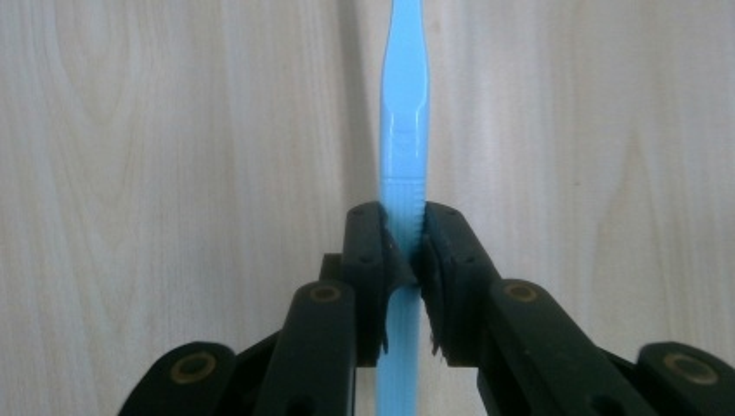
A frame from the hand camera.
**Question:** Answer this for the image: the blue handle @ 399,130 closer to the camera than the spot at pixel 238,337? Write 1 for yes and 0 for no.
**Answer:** 1

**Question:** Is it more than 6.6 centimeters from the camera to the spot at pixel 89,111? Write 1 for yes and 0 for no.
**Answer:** 1

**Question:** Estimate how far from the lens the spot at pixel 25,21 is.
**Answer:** 13.4 centimeters.

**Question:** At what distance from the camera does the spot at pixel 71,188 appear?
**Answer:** 13.8 centimeters.

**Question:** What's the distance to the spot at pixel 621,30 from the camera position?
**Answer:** 14.0 centimeters.

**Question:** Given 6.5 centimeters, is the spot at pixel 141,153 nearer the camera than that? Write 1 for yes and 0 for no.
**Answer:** 0

